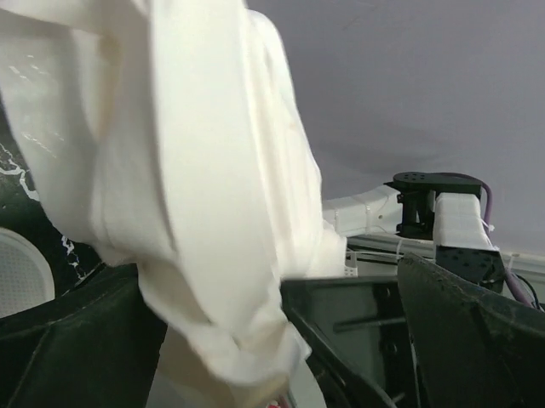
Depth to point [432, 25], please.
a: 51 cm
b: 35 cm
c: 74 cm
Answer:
a
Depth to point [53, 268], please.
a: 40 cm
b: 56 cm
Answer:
a
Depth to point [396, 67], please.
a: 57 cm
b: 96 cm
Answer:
a
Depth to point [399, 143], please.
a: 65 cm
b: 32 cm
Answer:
a
